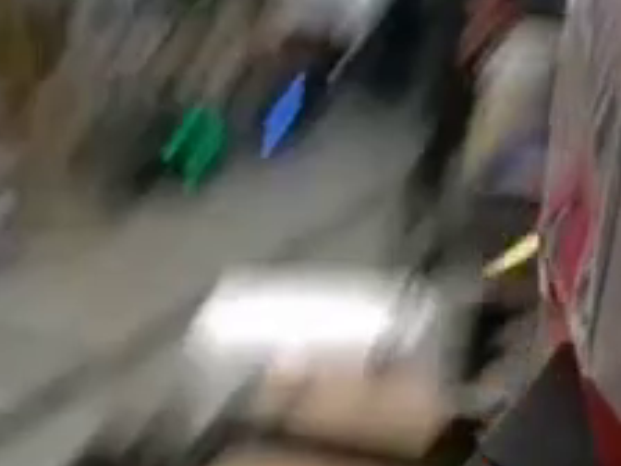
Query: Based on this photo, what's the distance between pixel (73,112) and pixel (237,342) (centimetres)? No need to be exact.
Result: Straight line: 343 centimetres.
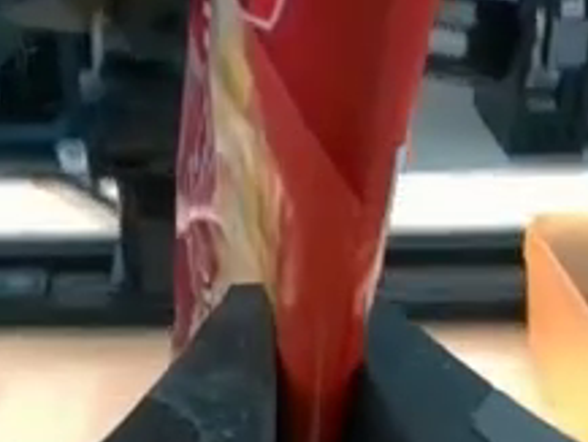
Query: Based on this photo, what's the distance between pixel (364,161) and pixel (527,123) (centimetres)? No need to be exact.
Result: Straight line: 280 centimetres.
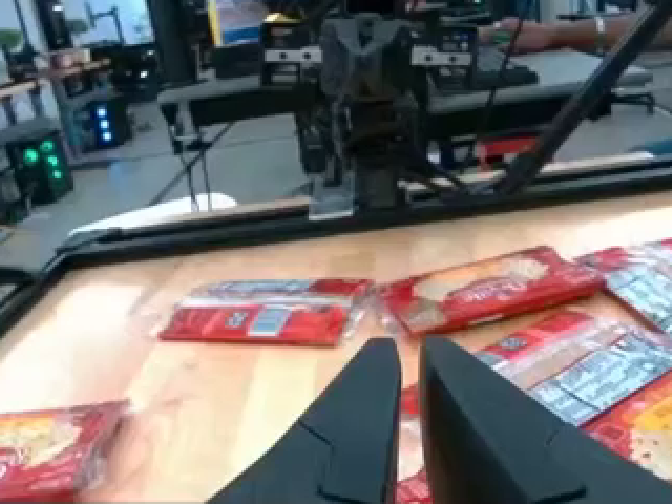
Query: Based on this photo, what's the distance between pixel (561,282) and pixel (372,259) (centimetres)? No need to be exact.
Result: Straight line: 20 centimetres.
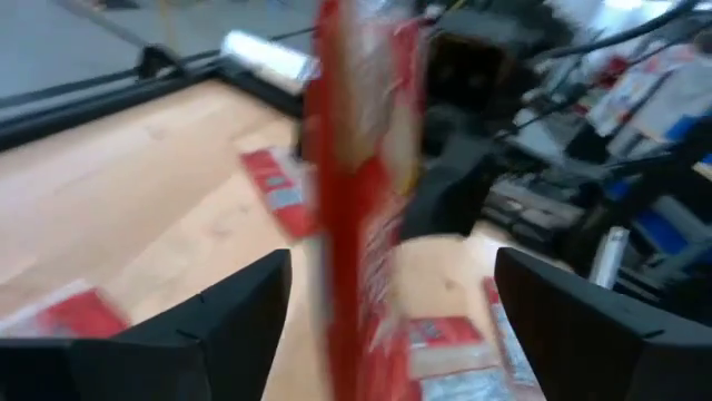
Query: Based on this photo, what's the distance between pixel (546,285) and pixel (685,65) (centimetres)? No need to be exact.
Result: Straight line: 424 centimetres.
